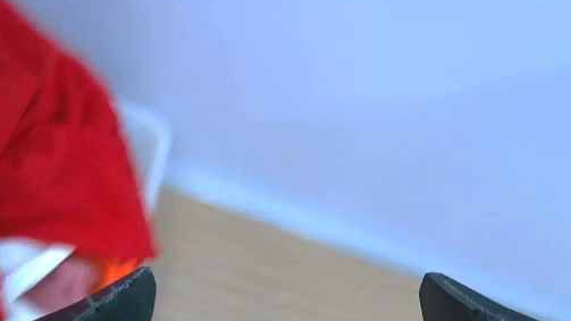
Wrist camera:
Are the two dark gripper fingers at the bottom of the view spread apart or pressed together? Spread apart
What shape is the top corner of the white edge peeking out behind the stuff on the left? Rounded
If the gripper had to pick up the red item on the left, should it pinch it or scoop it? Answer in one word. Pinch
Give the distance from the end effector fingertips to the red shirt at (5, 177). 9.6 in
